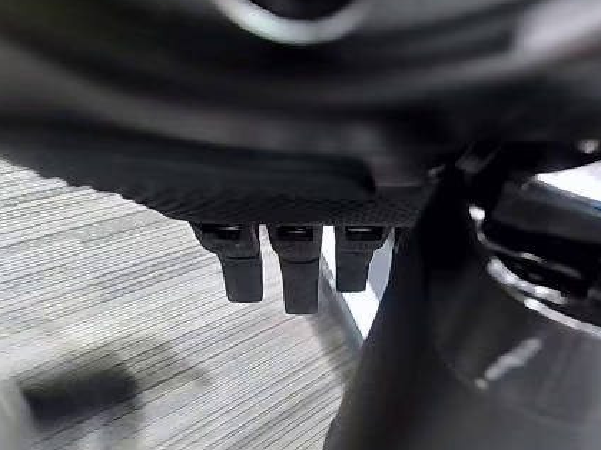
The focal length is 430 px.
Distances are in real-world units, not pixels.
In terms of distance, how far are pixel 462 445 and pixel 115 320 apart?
63.1cm

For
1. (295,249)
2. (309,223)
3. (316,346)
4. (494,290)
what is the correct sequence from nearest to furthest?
1. (494,290)
2. (309,223)
3. (295,249)
4. (316,346)

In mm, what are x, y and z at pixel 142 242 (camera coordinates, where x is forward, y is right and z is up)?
(662, -222, -27)

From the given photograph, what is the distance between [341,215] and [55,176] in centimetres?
4.7

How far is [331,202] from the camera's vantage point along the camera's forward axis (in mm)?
79

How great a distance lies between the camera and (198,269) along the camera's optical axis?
2.240 feet

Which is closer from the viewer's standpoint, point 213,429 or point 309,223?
point 309,223

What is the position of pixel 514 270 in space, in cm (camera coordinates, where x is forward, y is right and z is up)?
(6.6, 3.5, -0.7)

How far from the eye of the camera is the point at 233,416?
0.650m

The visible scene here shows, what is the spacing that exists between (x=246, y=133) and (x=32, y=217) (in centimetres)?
65.3

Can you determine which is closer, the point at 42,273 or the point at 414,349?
the point at 414,349

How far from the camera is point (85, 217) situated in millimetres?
642

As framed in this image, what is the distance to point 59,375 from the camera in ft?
1.914

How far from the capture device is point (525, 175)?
0.064 metres

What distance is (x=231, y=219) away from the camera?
95mm

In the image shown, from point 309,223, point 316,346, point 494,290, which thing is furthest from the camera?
point 316,346

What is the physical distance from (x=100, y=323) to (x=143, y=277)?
0.264 feet

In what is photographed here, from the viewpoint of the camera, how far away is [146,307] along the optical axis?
25.26 inches

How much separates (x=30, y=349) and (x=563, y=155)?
2.164 feet

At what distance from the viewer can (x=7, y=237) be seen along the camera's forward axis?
0.604 meters

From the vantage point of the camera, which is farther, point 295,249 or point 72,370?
point 72,370

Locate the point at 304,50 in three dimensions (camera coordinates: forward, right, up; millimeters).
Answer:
(51, 1, 19)

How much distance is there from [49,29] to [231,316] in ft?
2.158
